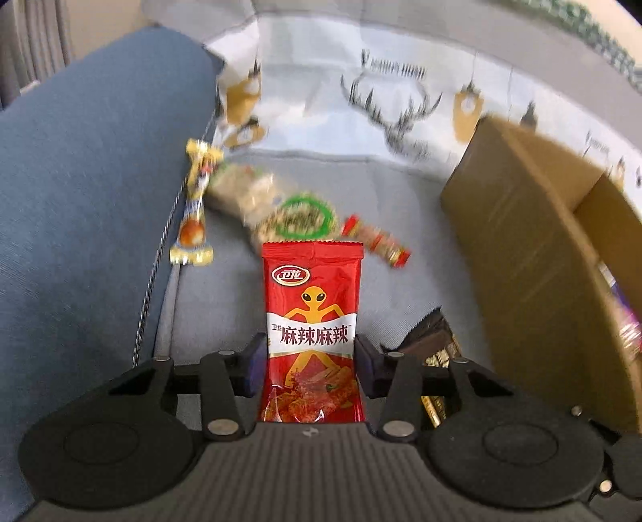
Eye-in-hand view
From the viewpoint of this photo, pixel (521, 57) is 0.37 metres away.
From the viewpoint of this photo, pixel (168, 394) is 0.07 metres away.
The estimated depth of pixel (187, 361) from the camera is 0.20 metres.
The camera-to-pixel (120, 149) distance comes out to 0.15 metres.
